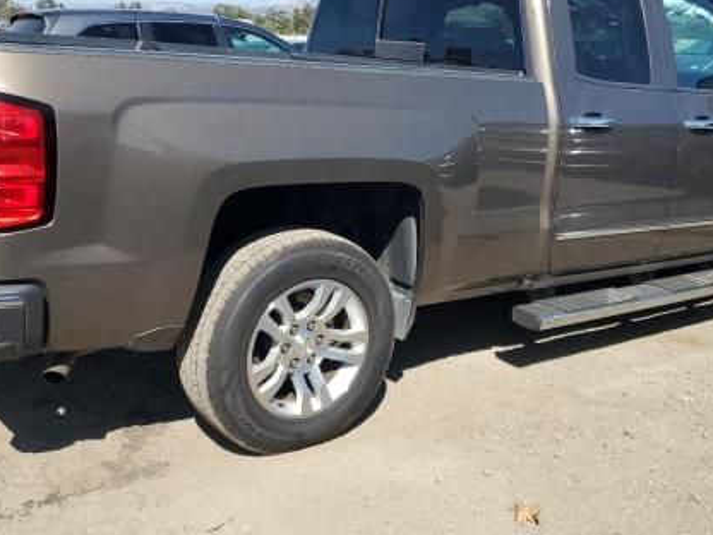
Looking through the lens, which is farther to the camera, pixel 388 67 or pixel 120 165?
pixel 388 67

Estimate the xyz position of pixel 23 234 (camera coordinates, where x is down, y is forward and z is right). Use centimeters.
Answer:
(-10, 274, -101)

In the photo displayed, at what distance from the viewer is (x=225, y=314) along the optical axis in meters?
3.17

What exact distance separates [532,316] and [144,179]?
6.43 ft

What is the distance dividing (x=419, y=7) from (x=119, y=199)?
7.50 ft

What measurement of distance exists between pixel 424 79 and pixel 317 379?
1239 millimetres

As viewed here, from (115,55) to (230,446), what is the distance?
1.59 meters

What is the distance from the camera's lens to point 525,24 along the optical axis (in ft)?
13.0

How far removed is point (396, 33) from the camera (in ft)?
15.2

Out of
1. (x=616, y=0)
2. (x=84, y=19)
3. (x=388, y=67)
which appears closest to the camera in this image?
(x=388, y=67)

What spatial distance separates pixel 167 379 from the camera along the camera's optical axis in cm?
418

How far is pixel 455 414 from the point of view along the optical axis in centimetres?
396

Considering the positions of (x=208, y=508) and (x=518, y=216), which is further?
(x=518, y=216)

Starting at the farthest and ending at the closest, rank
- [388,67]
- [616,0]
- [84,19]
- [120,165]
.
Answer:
[84,19] > [616,0] > [388,67] > [120,165]

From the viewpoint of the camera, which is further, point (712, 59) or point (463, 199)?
point (712, 59)

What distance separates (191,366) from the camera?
3.24 metres

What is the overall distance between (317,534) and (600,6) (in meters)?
2.80

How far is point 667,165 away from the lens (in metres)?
4.43

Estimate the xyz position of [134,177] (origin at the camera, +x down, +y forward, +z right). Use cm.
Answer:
(-28, 283, -70)

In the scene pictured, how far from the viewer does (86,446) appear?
3.53 metres

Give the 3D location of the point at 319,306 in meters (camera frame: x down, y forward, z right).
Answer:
(0.15, 3.43, -0.14)

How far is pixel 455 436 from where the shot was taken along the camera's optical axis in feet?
12.3

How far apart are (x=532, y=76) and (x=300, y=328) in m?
1.52
